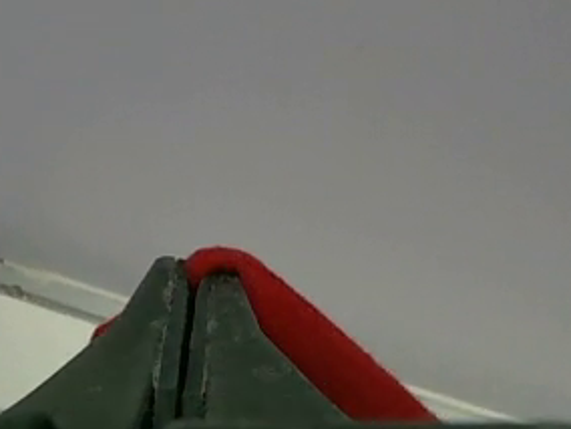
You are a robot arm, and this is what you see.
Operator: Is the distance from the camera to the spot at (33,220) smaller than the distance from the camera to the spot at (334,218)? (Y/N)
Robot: N
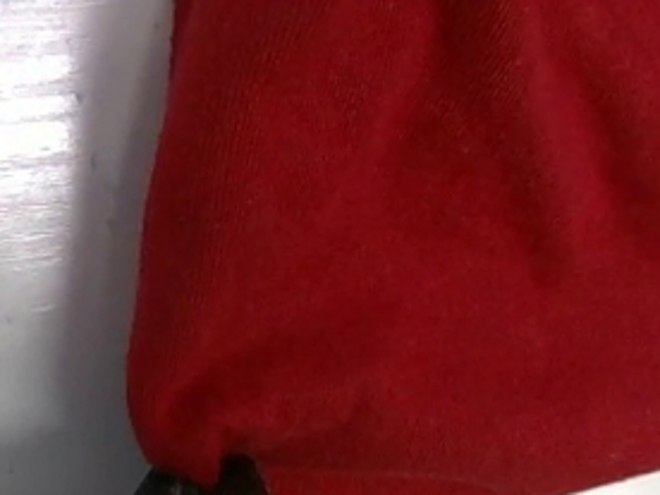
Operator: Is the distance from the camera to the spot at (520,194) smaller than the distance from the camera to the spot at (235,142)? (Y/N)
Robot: N
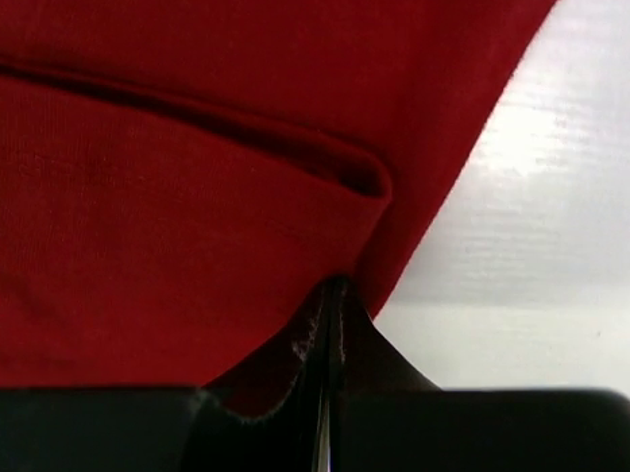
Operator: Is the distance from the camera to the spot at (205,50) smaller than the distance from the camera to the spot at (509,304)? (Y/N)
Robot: Y
